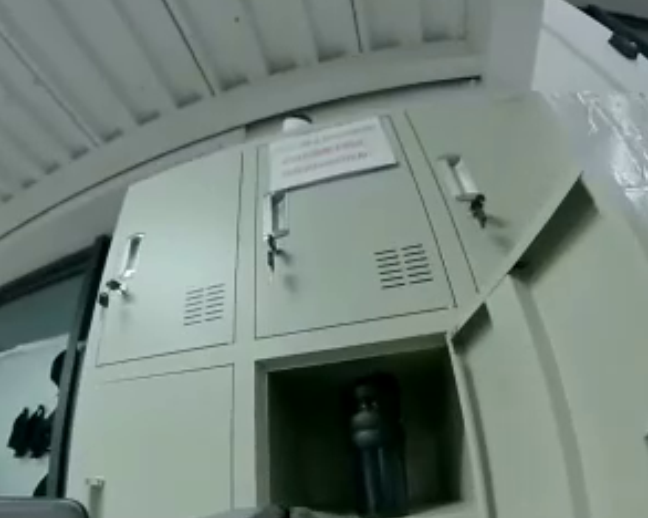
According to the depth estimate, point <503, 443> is 27.8 centimeters from the camera.
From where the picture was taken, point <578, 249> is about 20.5 centimeters away.
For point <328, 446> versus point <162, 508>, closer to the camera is point <162, 508>.
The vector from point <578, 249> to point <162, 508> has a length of 50.7 centimeters.
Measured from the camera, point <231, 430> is 36.7 centimeters away.
